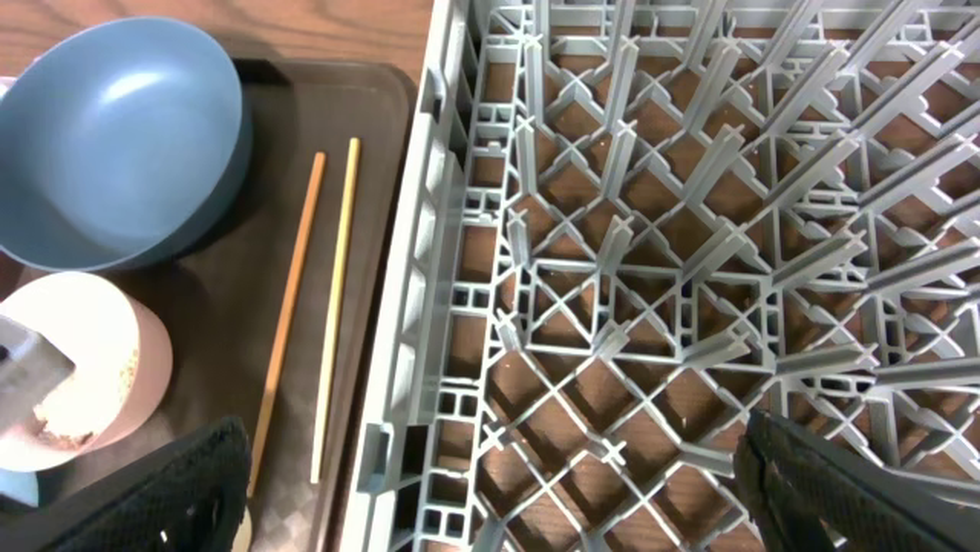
Break down the path from the hand to the dark brown serving tray seen at (322, 101) into its three gripper-frame parts. Answer in a sentence. To land the fingertips on the dark brown serving tray seen at (322, 101), translate the gripper 131 millimeters left, 32 millimeters up and 337 millimeters forward.
